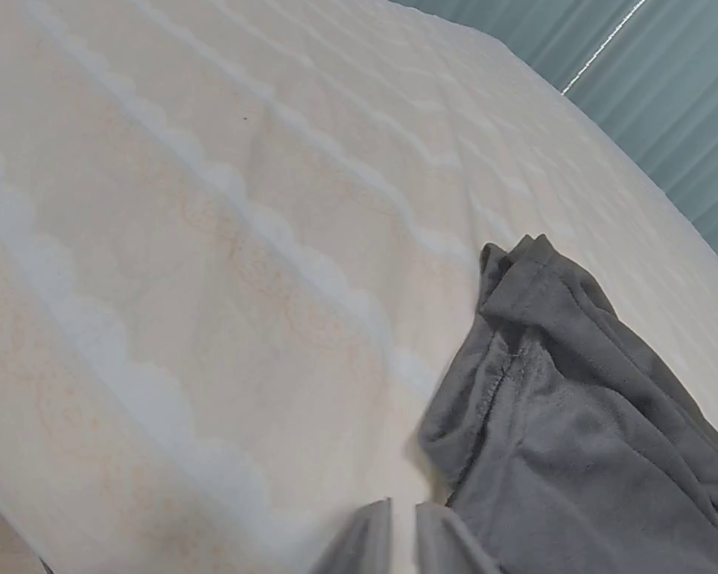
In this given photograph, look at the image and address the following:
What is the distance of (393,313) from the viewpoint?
0.520ft

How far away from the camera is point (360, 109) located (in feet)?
0.871

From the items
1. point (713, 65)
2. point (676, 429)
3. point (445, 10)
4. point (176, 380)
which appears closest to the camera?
point (176, 380)

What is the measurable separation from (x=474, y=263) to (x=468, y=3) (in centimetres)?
178.4

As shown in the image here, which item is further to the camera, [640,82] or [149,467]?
[640,82]

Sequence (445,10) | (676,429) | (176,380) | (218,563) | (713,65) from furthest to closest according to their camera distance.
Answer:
(445,10) → (713,65) → (676,429) → (176,380) → (218,563)

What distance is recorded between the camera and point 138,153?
0.488 ft

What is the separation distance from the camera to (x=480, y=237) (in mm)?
231

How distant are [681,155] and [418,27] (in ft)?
4.389

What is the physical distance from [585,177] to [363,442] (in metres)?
0.510

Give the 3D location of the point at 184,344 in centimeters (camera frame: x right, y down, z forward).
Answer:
(-5.3, 1.7, 11.3)

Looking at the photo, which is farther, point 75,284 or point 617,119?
point 617,119

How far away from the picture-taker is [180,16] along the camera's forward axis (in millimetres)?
245

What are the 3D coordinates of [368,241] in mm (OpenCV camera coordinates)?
(4, -21, 178)

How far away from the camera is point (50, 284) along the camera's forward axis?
10.3 centimetres

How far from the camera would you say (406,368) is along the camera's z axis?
0.145m

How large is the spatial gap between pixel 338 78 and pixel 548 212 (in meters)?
0.207

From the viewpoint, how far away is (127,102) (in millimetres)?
165

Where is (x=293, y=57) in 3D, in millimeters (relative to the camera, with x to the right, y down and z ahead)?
(-54, -177, 277)

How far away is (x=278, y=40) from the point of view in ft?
0.949

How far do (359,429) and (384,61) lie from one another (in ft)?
1.244

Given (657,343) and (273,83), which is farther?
(657,343)

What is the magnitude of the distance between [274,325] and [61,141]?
119 mm
